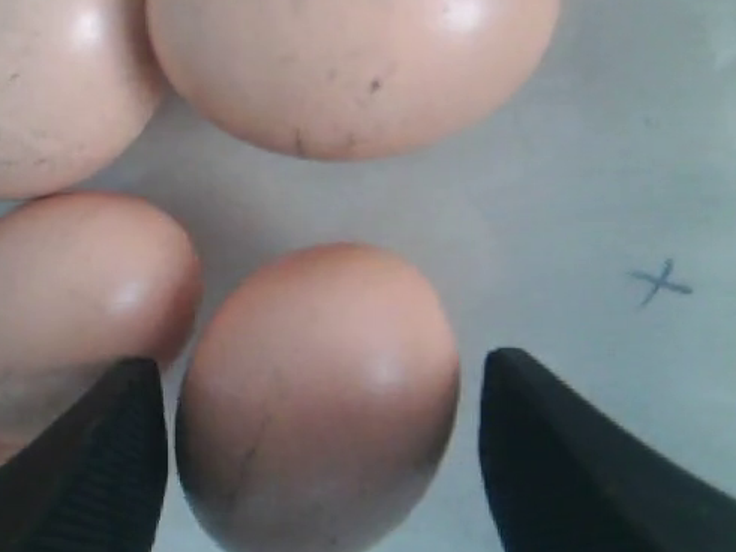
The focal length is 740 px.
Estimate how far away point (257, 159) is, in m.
0.145
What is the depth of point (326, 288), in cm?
10.4
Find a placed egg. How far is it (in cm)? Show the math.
Pixel: (320, 404)
Edge pixels: (193, 360), (441, 454)
Apparent span = √((441 - 193)² + (454 - 360)²) = 265 px
Real span ≈ 3.8 cm
Depth = focal length × real span / apparent span = 740 × 3.8 / 265 = 10.6 cm
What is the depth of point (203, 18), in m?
0.096
